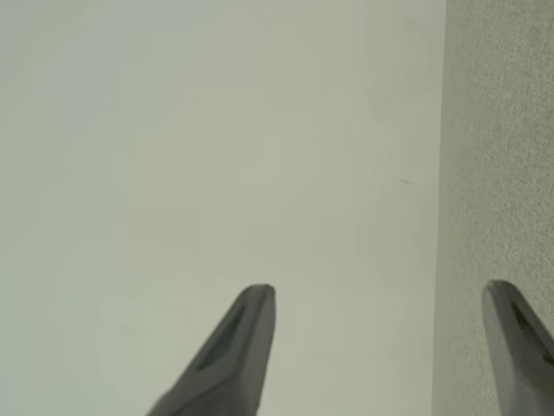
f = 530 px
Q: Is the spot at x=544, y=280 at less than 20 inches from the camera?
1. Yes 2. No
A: 1. Yes
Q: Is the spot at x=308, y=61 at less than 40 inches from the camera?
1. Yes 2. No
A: 1. Yes
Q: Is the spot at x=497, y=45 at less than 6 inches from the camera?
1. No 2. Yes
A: 1. No
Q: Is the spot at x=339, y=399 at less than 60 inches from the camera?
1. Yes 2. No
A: 1. Yes
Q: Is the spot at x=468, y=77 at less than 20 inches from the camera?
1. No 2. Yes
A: 2. Yes
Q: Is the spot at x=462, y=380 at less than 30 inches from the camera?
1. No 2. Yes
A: 2. Yes
